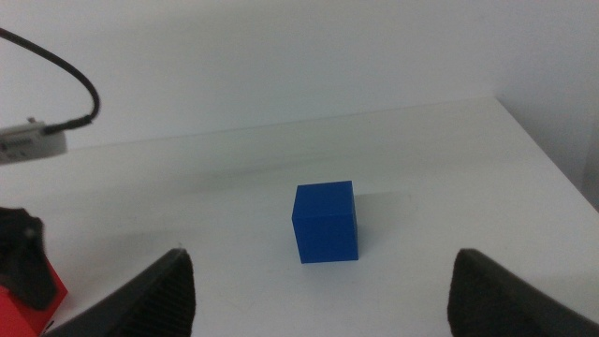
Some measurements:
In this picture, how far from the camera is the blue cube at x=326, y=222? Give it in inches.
Approximately 13.2 inches.
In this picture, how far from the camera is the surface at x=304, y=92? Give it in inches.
Approximately 24.8 inches.
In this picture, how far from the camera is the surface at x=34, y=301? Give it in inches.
Approximately 13.3 inches.
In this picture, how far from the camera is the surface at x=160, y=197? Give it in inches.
Approximately 20.0 inches.
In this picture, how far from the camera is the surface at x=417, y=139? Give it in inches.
Approximately 21.2 inches.
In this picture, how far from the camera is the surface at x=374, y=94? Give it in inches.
Approximately 24.6 inches.
